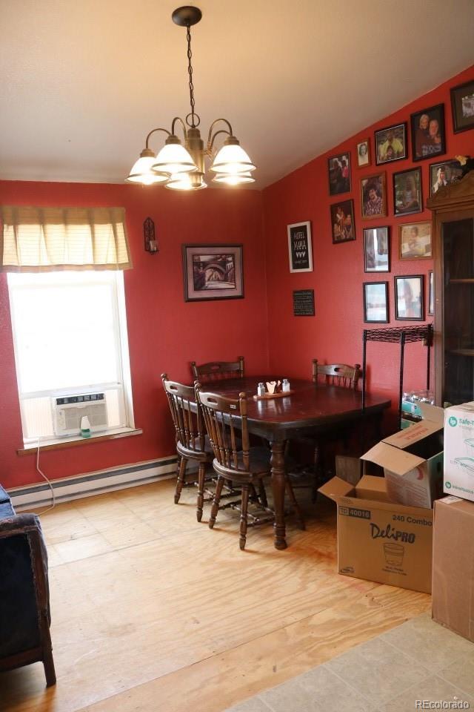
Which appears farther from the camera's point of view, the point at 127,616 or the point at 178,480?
the point at 178,480

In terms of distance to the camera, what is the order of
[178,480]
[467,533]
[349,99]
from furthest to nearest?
[178,480] → [349,99] → [467,533]

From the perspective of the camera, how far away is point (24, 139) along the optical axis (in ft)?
11.0

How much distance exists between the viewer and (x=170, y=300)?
4387 millimetres

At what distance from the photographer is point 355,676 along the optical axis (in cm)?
210

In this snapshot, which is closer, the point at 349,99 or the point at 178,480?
the point at 349,99

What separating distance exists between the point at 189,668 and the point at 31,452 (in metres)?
2.18

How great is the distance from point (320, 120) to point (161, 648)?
3061 millimetres

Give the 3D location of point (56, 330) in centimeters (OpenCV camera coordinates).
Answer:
(-130, -18, 407)

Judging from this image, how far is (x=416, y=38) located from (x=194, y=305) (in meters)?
2.40

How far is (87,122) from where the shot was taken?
3273mm

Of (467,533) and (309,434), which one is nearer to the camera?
(467,533)

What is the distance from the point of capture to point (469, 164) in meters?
2.80

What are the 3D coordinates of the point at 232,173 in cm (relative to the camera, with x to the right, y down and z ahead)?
(-2, -80, 249)

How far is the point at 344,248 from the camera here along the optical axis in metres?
3.96

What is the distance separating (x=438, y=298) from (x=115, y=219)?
2332 mm

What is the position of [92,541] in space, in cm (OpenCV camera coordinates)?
(-86, 111, 340)

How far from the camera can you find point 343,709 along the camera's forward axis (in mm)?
1940

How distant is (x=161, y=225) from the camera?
430 cm

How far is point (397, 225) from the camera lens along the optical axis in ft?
11.6

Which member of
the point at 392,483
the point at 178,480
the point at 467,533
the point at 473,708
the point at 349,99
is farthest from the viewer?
the point at 178,480

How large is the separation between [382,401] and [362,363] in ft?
1.49

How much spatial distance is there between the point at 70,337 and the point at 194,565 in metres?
1.94
